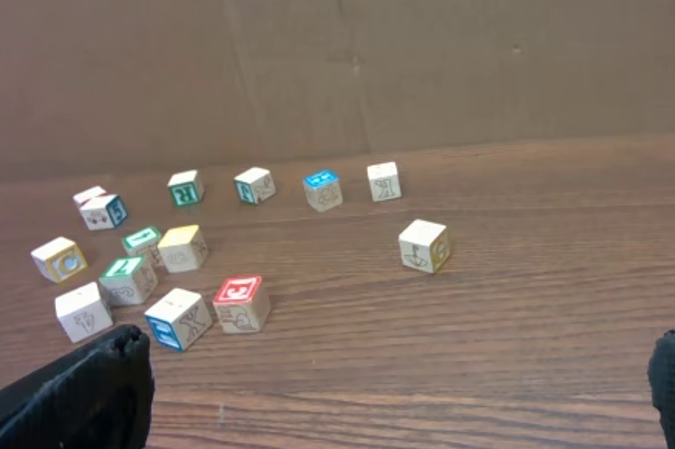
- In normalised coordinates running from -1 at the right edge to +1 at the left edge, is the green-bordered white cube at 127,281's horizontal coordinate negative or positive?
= positive
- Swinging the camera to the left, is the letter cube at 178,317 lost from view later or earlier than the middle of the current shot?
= later
